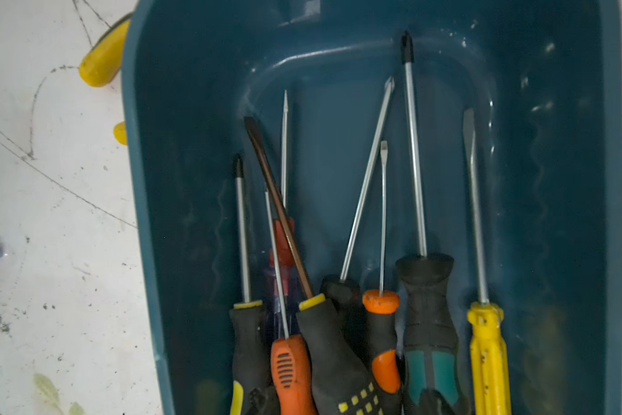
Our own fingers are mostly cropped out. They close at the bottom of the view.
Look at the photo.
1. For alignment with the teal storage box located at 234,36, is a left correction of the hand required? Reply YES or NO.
YES.
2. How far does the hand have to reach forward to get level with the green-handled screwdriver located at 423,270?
About 6.0 centimetres along the axis.
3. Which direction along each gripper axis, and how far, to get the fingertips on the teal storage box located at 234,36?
It's 5.3 centimetres to the left, 10.3 centimetres up and 10.3 centimetres forward.
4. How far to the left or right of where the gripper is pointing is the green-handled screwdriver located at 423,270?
Approximately 3.6 centimetres to the right.
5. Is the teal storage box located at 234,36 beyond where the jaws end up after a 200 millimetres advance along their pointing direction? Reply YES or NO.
NO.
